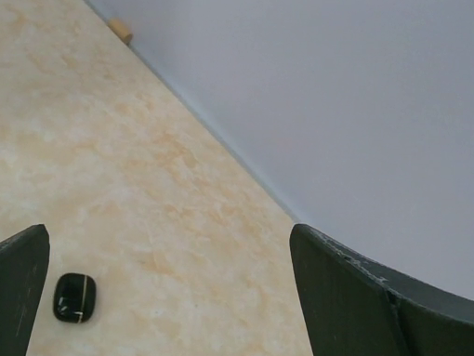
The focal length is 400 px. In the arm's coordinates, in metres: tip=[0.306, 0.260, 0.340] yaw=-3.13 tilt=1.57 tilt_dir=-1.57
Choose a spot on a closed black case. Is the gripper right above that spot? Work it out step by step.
Closed black case: at (75, 297)
Where the gripper would land: below the image
Offset right in the image ≈ 0.015 m
Offset up in the image ≈ 0.096 m
Image right, in the arm's axes = (cos(yaw), sin(yaw)) = (cos(-3.13), sin(-3.13)) = (-1.000, -0.012)
Image up, in the arm's axes = (-sin(yaw), cos(yaw)) = (0.012, -1.000)
Move = offset right * image right + offset up * image up = 0.015 * (-1.000, -0.012) + 0.096 * (0.012, -1.000) = (-0.014, -0.096) m
Goal = tip + move = (0.306, 0.260) + (-0.014, -0.096) = (0.292, 0.164) m
Length of the move = sqrt((-0.014)^2 + (-0.096)^2) = 0.097 m
Lined up (within 0.02 m)? 0.097 >= 0.02, so no
